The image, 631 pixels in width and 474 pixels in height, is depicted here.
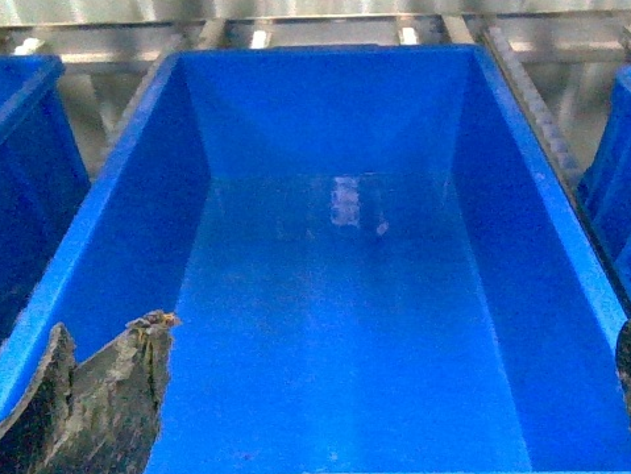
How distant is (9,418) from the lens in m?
0.074

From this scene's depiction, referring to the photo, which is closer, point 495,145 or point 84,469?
point 84,469

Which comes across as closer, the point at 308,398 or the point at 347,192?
the point at 308,398

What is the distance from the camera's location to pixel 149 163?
1.657ft

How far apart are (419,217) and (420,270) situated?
0.087 m

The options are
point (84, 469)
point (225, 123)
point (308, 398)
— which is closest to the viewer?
point (84, 469)

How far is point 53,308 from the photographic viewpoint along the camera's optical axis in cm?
32.5

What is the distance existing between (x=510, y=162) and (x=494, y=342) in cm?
16.9

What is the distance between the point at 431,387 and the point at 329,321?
0.118 m

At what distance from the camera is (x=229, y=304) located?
0.544 meters

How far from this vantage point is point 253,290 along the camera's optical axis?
0.558 meters

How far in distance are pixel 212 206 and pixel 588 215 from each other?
0.436 m

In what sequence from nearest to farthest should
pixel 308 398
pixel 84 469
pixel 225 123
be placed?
pixel 84 469 → pixel 308 398 → pixel 225 123

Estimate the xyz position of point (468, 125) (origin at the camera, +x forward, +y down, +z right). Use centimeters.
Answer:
(60.6, -13.2, 18.1)

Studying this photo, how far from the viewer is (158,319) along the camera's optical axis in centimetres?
9.9

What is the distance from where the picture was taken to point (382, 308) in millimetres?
527

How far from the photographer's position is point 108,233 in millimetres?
405

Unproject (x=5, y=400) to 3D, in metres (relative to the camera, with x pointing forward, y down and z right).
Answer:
(0.274, 0.082, -0.154)

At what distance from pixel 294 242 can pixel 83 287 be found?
28.2 centimetres

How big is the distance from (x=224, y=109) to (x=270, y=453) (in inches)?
16.02

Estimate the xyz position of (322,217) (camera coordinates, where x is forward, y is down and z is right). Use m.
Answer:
(0.637, -0.023, 0.009)

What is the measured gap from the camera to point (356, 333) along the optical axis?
50.7cm
